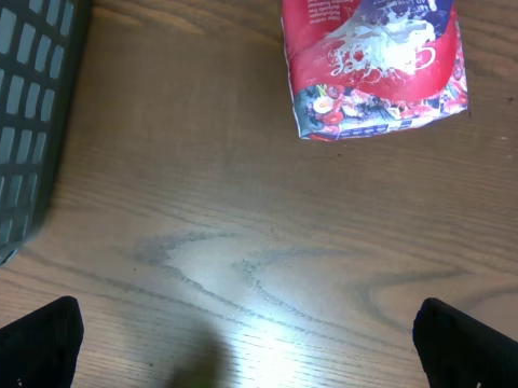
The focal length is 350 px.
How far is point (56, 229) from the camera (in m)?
0.350
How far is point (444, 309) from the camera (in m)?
0.084
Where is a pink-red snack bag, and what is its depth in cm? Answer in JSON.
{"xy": [376, 52], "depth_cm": 26.2}
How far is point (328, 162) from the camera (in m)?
0.331
